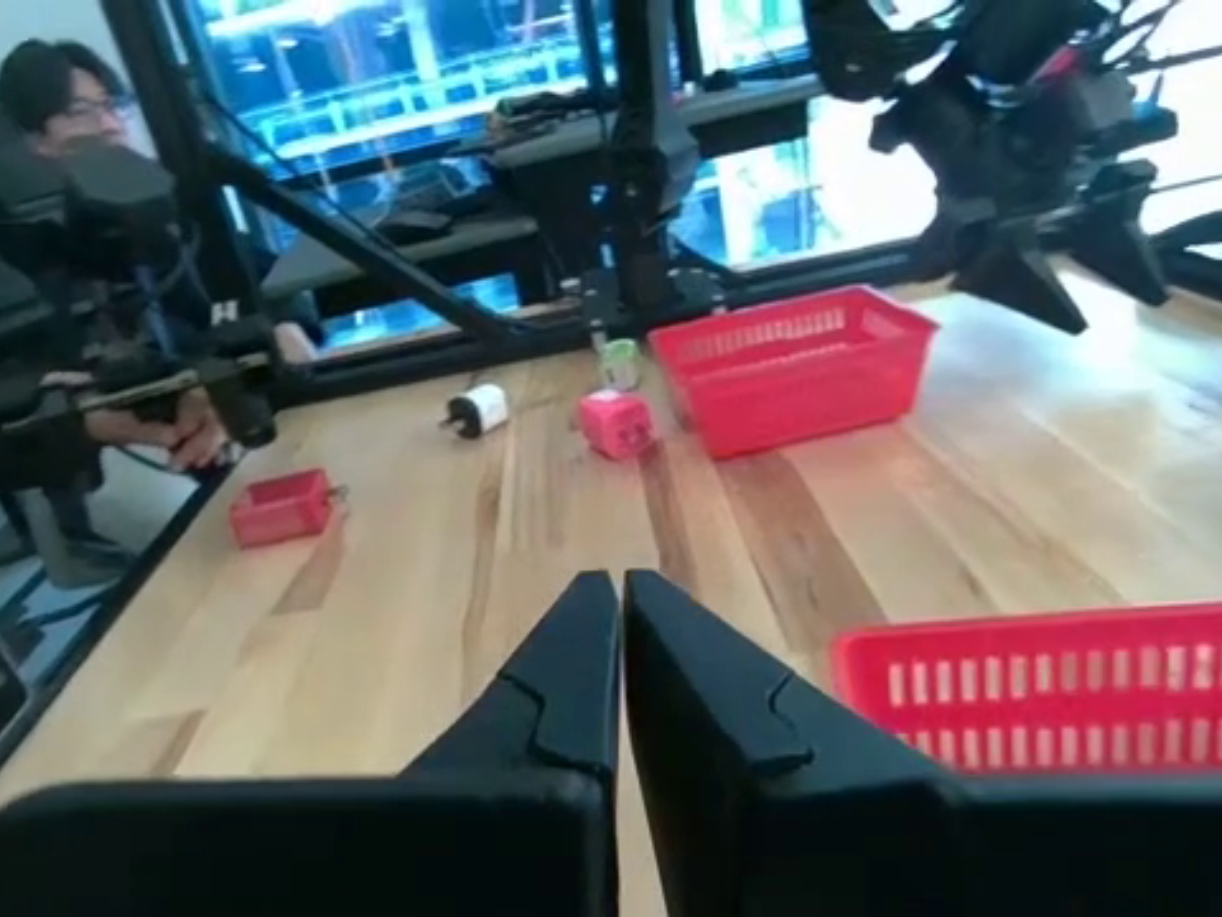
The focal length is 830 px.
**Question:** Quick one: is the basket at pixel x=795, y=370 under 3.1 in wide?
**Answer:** no

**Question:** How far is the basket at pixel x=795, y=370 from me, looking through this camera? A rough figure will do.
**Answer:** About 47 cm.

